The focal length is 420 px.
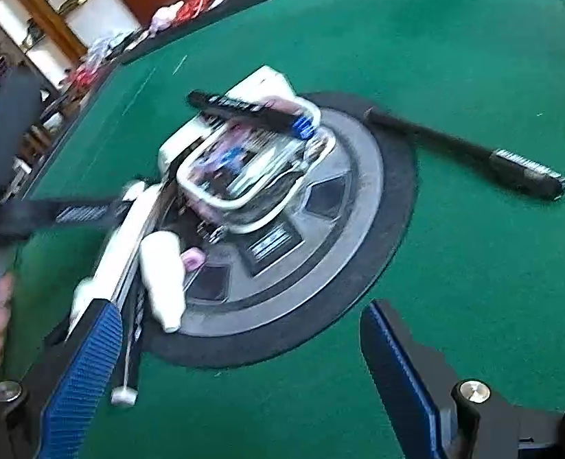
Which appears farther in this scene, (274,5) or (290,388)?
(274,5)

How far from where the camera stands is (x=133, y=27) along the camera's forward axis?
7.835 ft

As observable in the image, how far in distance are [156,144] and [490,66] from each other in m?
0.321

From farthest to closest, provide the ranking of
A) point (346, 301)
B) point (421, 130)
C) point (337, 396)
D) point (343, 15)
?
point (343, 15) > point (421, 130) > point (346, 301) > point (337, 396)

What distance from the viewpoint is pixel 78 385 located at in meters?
0.080

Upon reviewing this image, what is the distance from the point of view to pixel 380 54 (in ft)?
1.067

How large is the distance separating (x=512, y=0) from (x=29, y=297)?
1.718 feet

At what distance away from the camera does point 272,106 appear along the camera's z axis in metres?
0.277

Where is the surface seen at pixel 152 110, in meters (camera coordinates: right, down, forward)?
(-0.157, -0.143, 0.482)

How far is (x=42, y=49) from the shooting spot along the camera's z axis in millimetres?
2495

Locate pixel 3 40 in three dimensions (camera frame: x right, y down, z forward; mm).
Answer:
(-2123, -1444, 2500)

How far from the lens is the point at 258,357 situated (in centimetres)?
21.1

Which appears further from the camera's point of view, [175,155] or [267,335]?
[175,155]

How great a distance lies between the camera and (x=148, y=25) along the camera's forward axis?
92.18 inches

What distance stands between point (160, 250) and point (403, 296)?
0.496 ft

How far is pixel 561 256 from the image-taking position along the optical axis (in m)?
0.163

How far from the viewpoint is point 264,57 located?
16.66 inches

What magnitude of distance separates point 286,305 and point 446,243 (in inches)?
3.48

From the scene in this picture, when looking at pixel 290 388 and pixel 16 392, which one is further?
pixel 290 388

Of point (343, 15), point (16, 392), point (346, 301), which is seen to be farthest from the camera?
point (343, 15)

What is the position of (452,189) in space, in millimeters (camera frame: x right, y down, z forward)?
(92, -21, 217)

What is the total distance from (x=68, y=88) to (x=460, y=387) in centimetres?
276.0

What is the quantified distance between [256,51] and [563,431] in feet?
1.489
